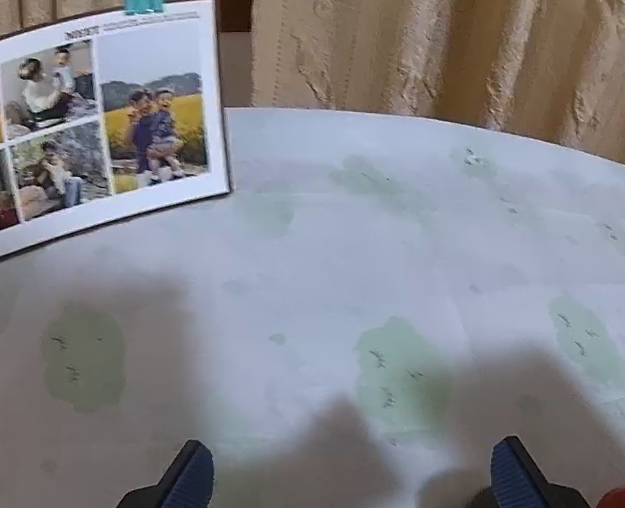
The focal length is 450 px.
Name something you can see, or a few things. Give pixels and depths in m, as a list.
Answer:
- photo board (32, 139): 0.235 m

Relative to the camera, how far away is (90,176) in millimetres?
261

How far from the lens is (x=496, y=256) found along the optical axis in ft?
0.908

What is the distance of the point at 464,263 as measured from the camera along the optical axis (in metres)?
0.266

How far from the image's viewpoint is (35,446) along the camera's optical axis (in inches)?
5.90

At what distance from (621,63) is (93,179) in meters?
0.835

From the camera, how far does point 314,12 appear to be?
21.36 inches

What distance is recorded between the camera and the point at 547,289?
0.834 ft

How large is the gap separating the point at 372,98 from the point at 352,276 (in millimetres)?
398

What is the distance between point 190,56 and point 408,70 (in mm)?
332

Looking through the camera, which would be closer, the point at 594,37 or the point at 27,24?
the point at 27,24

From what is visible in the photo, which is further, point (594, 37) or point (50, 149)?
point (594, 37)

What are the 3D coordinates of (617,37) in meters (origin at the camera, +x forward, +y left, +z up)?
(0.484, -0.427, 0.342)

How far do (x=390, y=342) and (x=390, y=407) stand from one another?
3.7 centimetres

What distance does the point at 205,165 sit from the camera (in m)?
0.296

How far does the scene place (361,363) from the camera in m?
0.200

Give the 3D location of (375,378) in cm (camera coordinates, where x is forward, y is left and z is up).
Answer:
(19.3, -2.8, -5.6)

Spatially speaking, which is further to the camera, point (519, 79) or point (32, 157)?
point (519, 79)
